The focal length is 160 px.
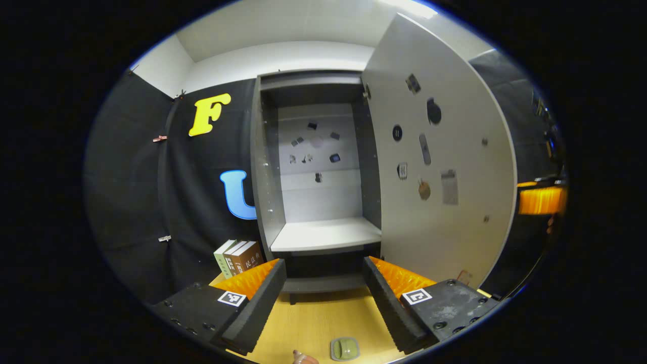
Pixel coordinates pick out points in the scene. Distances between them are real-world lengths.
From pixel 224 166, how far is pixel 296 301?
0.85 meters

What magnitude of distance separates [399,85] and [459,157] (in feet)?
0.72

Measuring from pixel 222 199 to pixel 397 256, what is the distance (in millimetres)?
881

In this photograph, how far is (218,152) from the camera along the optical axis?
78.7 cm

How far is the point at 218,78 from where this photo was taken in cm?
78.9

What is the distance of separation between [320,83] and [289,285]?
793 millimetres

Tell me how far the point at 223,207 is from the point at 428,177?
3.078 feet

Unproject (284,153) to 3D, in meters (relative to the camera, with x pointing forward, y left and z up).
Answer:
(0.705, 0.166, 0.153)

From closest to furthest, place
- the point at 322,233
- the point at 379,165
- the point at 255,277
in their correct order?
1. the point at 255,277
2. the point at 379,165
3. the point at 322,233

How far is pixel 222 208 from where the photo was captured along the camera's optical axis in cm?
78.9

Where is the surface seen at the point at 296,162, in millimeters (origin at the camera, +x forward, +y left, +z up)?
(711, 110, 110)

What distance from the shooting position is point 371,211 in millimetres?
587

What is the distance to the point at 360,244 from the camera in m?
0.44

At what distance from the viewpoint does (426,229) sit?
0.24 m

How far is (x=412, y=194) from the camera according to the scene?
0.28 m

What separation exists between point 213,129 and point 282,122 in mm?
486

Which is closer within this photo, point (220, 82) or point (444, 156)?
point (444, 156)

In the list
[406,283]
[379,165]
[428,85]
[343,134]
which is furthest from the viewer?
[343,134]

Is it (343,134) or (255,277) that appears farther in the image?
(343,134)

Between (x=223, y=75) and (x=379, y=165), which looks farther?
(x=223, y=75)

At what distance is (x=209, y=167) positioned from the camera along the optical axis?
772 mm

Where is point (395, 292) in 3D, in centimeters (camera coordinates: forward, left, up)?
(7.3, -4.7, -7.9)

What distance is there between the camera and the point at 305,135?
71.0 cm
